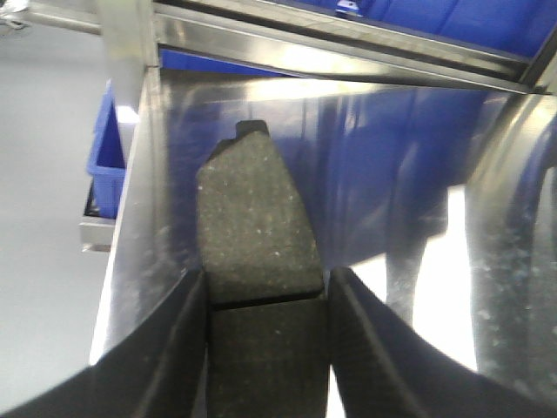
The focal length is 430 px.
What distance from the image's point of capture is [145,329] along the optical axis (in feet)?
0.281

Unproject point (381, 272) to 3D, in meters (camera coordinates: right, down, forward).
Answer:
(0.103, 0.075, 0.393)

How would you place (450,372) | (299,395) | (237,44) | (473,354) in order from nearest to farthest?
(450,372), (299,395), (473,354), (237,44)

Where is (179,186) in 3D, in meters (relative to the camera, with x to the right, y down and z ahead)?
(-0.089, -0.004, 0.428)

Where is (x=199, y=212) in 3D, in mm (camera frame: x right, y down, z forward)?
(-20, 6, 122)

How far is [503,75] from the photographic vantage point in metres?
0.689

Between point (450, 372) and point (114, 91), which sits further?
point (114, 91)

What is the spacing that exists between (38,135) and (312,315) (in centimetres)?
170.1

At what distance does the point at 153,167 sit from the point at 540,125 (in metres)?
0.527

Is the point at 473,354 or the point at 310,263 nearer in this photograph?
the point at 310,263

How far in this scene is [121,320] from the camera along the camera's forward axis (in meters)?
0.324

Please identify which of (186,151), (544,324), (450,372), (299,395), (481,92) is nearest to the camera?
(450,372)

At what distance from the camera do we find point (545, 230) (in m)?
0.461

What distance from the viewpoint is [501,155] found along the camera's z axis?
0.546m

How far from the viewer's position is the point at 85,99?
1.750 metres

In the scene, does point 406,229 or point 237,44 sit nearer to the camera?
point 406,229

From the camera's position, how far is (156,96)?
1.726 ft

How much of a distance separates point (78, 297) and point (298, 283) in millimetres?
1215

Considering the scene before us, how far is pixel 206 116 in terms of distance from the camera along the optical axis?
0.512m

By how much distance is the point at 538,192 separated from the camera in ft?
1.653

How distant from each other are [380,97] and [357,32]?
3.97 inches

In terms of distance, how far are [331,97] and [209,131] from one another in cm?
18.5
